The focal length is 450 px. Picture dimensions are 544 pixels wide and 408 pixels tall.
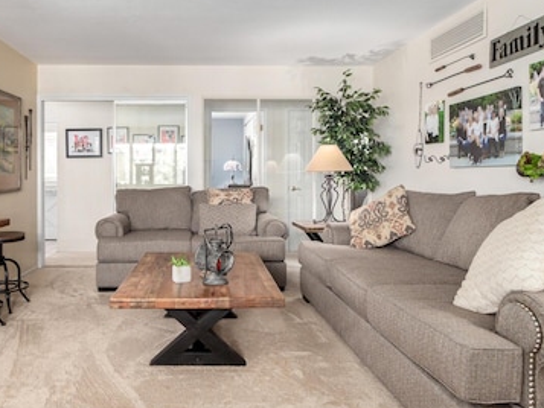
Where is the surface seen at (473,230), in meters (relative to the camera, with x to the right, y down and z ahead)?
(1.15, 0.14, 2.91)

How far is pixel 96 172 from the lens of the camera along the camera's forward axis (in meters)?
6.01

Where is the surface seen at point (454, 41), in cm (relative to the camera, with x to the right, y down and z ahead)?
(146, -134, 390)

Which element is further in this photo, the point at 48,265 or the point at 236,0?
the point at 48,265

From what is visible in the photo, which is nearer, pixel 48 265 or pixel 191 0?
pixel 191 0

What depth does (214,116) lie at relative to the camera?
219 inches

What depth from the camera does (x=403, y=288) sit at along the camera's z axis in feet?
8.16

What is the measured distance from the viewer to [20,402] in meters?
2.05

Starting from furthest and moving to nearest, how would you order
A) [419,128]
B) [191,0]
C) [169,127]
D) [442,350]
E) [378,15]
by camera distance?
[169,127], [419,128], [378,15], [191,0], [442,350]

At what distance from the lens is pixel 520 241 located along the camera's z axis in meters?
2.03

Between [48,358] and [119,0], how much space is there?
248 centimetres

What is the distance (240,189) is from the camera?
487 centimetres

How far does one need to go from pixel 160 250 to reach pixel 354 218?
1728 mm

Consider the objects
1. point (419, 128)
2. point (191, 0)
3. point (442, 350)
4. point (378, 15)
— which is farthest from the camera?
point (419, 128)

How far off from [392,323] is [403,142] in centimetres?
303

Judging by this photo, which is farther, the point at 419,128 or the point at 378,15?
the point at 419,128

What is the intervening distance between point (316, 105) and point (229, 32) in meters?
1.52

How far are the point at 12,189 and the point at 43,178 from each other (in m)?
0.80

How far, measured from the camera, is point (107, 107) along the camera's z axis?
19.6ft

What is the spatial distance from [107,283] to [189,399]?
216 cm

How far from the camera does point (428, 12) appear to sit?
12.6ft

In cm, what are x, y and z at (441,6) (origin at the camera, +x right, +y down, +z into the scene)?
(130, -156, 370)

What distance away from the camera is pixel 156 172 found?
5630 mm
